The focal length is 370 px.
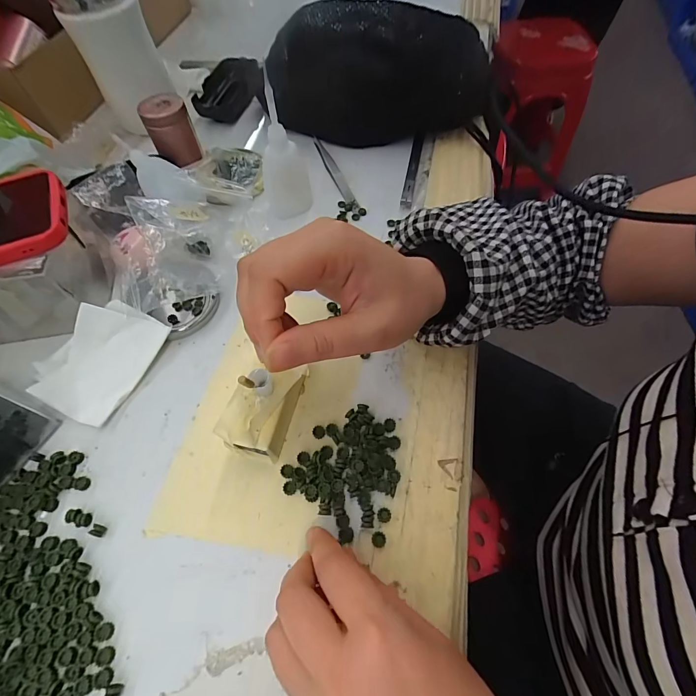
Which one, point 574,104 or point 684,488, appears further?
point 574,104

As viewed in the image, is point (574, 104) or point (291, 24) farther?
point (574, 104)

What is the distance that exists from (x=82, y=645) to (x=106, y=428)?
12.8 centimetres

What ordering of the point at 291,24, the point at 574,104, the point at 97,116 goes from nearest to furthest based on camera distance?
the point at 291,24 < the point at 97,116 < the point at 574,104

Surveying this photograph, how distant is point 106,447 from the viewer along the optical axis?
0.863 ft

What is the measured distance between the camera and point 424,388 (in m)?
0.278

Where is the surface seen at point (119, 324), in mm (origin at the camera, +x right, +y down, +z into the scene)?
(-180, -19, 290)

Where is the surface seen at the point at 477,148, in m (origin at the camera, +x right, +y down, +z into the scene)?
(0.142, -0.219, 0.404)

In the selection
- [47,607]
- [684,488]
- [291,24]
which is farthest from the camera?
[291,24]

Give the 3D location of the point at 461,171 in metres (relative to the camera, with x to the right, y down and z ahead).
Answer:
(0.122, -0.190, 0.396)

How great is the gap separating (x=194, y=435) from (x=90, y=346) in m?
0.113

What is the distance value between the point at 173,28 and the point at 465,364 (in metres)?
0.770

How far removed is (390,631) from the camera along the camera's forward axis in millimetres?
150

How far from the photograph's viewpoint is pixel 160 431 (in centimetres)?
26.8

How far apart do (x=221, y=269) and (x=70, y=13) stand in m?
0.285

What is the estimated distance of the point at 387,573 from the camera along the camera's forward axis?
0.221m

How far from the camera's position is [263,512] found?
0.784ft

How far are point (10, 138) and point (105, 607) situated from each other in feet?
1.265

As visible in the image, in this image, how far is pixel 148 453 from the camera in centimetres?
26.2

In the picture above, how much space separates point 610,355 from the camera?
474mm

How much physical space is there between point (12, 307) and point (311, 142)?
337mm

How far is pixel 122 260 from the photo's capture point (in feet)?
1.062

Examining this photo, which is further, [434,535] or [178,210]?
[178,210]
